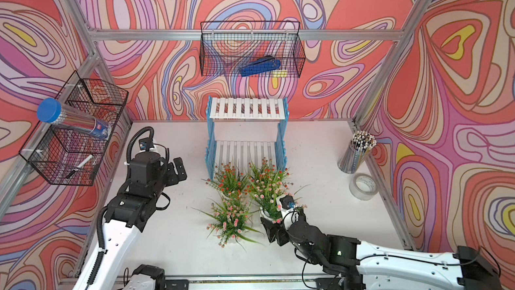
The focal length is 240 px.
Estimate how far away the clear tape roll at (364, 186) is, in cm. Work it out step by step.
Physical span ≈ 12.2 cm
Edges: (349, 186), (378, 186)
Span in the image = 378 - 349 = 29 px
Depth = focal length × physical span / span in the image = 240 × 12.2 / 29 = 101.0 cm
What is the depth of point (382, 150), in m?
1.07
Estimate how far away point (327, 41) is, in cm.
96.9
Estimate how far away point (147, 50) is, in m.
0.98
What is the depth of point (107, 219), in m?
0.48
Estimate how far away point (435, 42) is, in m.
0.79
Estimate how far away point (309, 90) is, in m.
1.15
